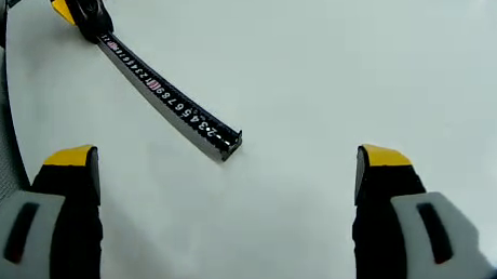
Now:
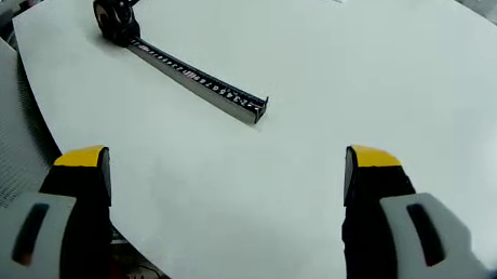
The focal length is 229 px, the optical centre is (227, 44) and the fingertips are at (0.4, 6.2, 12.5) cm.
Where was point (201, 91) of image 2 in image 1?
[163, 109]
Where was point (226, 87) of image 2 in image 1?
[193, 106]
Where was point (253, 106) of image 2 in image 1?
[222, 138]
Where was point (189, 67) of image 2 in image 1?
[154, 74]
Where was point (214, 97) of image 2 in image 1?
[176, 120]
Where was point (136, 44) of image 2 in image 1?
[106, 41]
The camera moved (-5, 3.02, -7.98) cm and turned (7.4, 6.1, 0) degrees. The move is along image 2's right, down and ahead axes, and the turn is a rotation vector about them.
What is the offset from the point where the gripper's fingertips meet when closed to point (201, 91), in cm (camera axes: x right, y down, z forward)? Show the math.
Match in image 1: (163, 109)
Lens distortion: small
With the camera's turn undone = (163, 109) rotated by (-7.4, -6.1, 0) degrees = (132, 146)
Disparity in x = 132 - 201 = -69 px
Pixels from centre = 132 - 227 = -95 px
Depth = (focal length × move right - pixels from centre × move ahead) / disparity = (229 × (-5) - (-95) × (-7.98)) / (-69) = (-1145 - 758.1) / (-69) = -1903.1 / (-69) = 27.6 cm
Right of the camera ≈ -3.2 cm
Down from the camera ≈ 5.8 cm
From the fingertips = (right, down, depth) - fingertips = (-3.2, 5.8, 27.6) - (0.4, 6.2, 12.5) = (-3.6, -0.4, 15.1) cm
Would closing now pinch that exact spot? no
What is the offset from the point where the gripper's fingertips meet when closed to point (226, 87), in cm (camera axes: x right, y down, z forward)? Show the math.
Match in image 1: (193, 106)
Lens distortion: small
With the camera's turn undone = (193, 106) rotated by (-7.4, -6.1, 0) degrees = (165, 141)
Disparity in x = 165 - 226 = -61 px
Pixels from centre = 165 - 227 = -62 px
Depth = (focal length × move right - pixels from centre × move ahead) / disparity = (229 × (-5) - (-62) × (-7.98)) / (-61) = (-1145 - 494.76) / (-61) = -1639.76 / (-61) = 26.9 cm
Right of the camera = (x - centre x) × depth / focal length = (226 - 227) × 26.9 / 229 = -0.1 cm
Down from the camera = (y - centre y) × depth / focal length = (87 - 44) × 26.9 / 229 = 5.1 cm
From the fingertips = (right, down, depth) - fingertips = (-0.1, 5.1, 26.9) - (0.4, 6.2, 12.5) = (-0.5, -1.1, 14.4) cm
Would closing now pinch that exact spot? no
